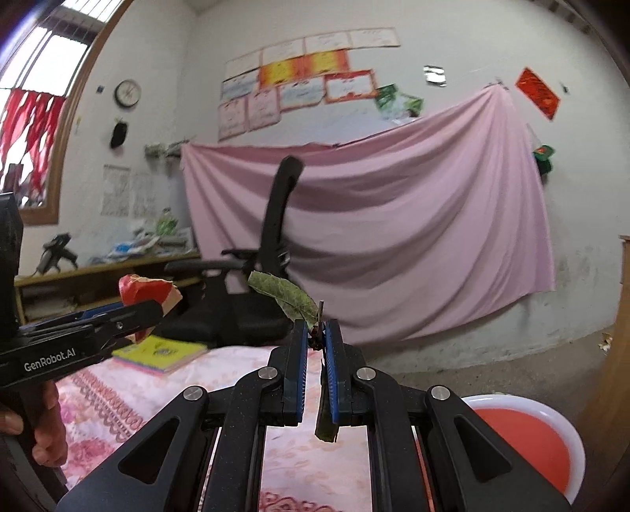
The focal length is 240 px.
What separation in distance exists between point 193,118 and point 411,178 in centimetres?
139.6

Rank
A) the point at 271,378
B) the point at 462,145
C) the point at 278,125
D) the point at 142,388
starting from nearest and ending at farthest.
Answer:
the point at 271,378 → the point at 142,388 → the point at 462,145 → the point at 278,125

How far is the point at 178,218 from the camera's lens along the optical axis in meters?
1.298

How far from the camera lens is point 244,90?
1.161 m

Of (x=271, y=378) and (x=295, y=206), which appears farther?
(x=295, y=206)

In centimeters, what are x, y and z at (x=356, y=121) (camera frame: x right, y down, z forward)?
(21.5, -70.0, 103.8)

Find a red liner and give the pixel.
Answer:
(523, 437)

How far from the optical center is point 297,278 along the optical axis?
1122mm

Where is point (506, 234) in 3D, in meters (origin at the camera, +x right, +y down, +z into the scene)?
(0.902, -0.133, 0.852)

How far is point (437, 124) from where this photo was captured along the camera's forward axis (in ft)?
2.961

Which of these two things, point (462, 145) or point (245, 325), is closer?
point (245, 325)

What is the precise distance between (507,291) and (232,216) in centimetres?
142.7

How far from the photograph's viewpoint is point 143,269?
0.874 m

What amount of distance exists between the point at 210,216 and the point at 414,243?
1010 millimetres

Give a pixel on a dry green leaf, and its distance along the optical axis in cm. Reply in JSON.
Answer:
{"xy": [283, 293], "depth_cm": 13.4}

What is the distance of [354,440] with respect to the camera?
21.4cm

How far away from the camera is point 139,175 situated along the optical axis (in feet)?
3.588

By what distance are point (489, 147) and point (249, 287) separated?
1.385 meters

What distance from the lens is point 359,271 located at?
1056mm
